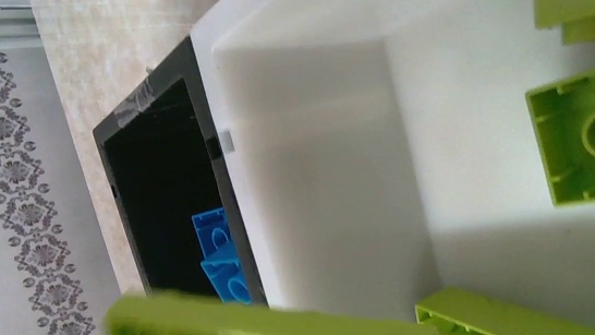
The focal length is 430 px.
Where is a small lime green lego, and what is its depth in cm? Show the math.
Location: (571, 108)
Edges: (568, 79), (592, 200)
Size in pixels = sqrt((592 - 568)**2 + (200 - 79)**2) = 123 px
Physical size ~ 3.2 cm
Distance = focal length * physical size / size in pixels = 430 * 3.2 / 123 = 11.2 cm
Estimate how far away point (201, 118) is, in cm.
13.6
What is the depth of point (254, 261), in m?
0.14
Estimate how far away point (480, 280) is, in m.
0.16
